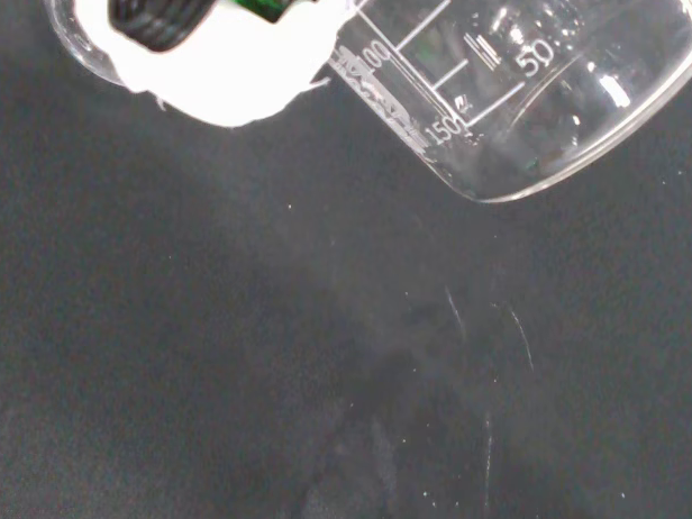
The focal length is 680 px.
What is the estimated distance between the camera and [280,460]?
0.268 metres

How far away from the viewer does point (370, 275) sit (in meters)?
0.289

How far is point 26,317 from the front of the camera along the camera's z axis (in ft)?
0.759

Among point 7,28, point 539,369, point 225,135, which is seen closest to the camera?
point 7,28

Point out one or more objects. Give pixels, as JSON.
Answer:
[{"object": "held beaker", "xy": [513, 88]}]

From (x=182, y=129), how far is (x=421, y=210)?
108mm

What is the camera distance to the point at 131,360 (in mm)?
246

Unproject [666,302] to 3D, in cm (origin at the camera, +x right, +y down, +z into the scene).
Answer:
(17.0, 2.3, 36.7)

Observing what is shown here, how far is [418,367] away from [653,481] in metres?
0.155

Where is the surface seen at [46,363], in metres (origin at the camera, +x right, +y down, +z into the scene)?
(-0.101, 0.035, 0.233)

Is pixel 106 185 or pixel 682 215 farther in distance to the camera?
pixel 682 215

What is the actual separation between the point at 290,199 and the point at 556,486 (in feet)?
0.615

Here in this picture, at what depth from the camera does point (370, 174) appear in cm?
29.2

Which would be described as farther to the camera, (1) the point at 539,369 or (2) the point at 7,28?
(1) the point at 539,369

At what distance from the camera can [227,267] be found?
0.861 ft

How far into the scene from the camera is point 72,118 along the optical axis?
24.1 centimetres

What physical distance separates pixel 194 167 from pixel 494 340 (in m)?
0.156

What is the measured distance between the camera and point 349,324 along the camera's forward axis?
0.932 feet
